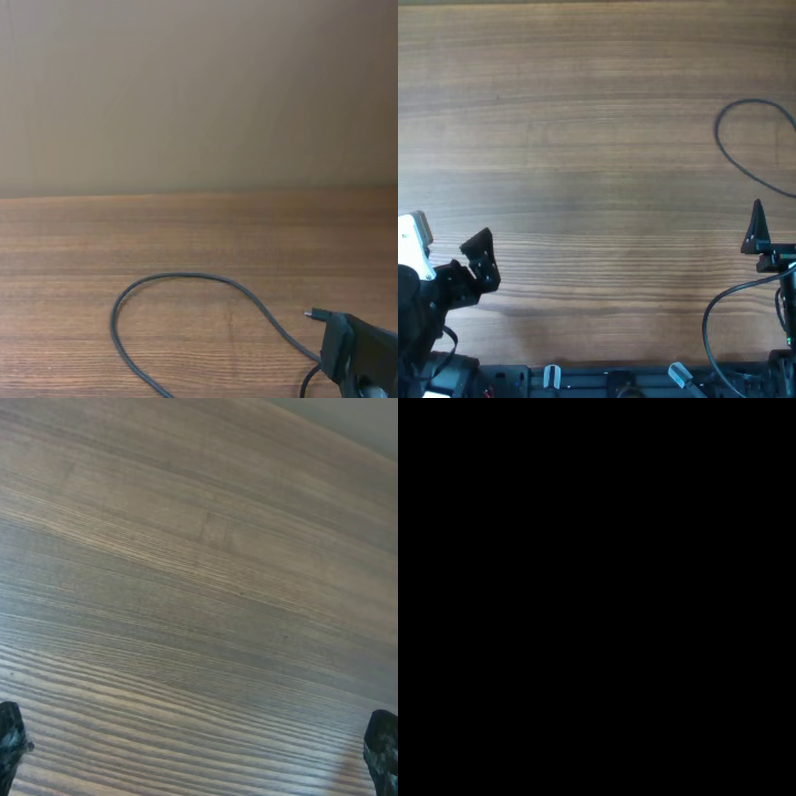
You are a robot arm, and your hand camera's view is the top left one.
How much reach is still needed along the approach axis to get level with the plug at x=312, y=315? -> About 20.3 centimetres
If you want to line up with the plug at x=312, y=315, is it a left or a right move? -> Right
